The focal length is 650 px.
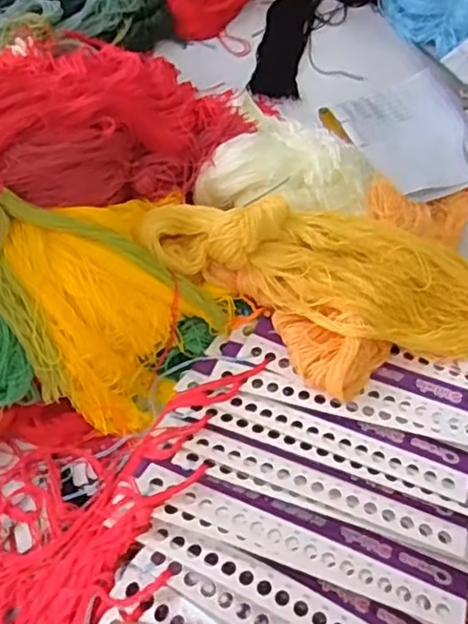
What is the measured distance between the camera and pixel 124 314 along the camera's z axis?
1.748ft

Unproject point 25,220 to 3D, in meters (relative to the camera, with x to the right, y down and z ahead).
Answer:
(-0.160, -0.070, 0.503)

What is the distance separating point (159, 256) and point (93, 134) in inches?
4.43

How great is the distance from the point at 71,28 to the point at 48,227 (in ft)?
0.973

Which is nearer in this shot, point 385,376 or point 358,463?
point 358,463

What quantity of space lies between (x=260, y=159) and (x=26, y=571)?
39.6cm

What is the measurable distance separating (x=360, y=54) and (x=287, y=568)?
0.567m

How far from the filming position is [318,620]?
41.2cm

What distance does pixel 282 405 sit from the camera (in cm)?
52.6

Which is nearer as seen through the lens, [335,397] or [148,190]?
[335,397]

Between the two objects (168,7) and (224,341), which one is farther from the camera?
(168,7)

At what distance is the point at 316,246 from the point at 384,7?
0.375 metres

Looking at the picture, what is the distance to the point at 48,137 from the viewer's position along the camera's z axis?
51.7 cm

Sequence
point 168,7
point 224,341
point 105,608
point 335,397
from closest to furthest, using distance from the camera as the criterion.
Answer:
point 105,608, point 335,397, point 224,341, point 168,7

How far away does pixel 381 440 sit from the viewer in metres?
0.501

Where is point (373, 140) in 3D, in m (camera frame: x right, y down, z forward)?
(0.141, -0.173, 0.653)

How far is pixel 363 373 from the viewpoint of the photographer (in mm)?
535

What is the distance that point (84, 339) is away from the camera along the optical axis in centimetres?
52.7

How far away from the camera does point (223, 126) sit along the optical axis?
60.9 cm

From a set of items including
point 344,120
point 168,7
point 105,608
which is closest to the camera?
point 105,608

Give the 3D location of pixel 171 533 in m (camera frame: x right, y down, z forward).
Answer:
(-0.044, 0.155, 0.450)

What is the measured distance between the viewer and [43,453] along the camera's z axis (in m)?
0.563

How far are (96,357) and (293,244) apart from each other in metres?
0.189
